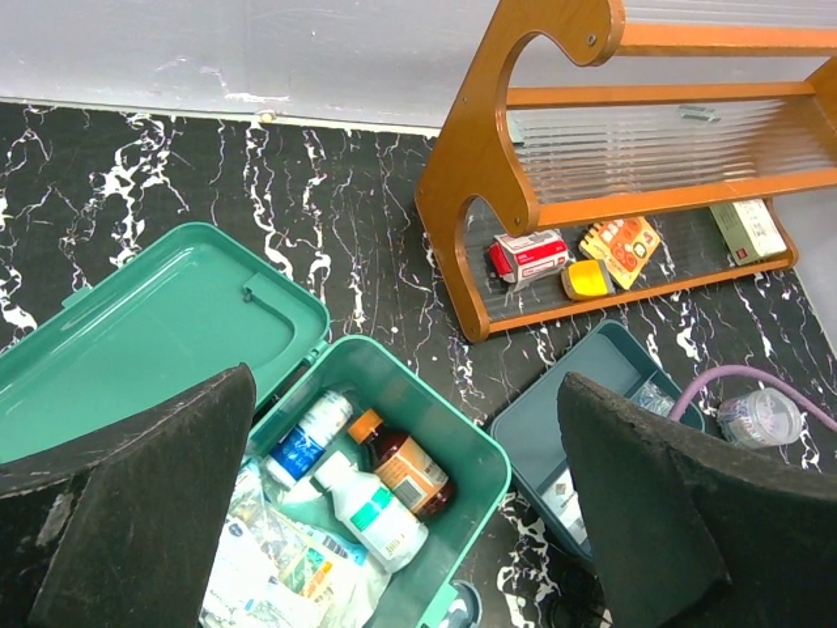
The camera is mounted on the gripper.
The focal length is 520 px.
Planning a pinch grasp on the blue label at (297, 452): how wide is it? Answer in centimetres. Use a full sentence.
In reality, the blue label at (297, 452) is 3.1 cm wide.
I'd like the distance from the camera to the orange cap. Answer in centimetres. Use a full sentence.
The estimated depth of the orange cap from the camera is 42.9 cm.
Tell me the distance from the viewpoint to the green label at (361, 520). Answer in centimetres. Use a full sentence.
The z-distance from the camera to the green label at (361, 520) is 39.2 cm.
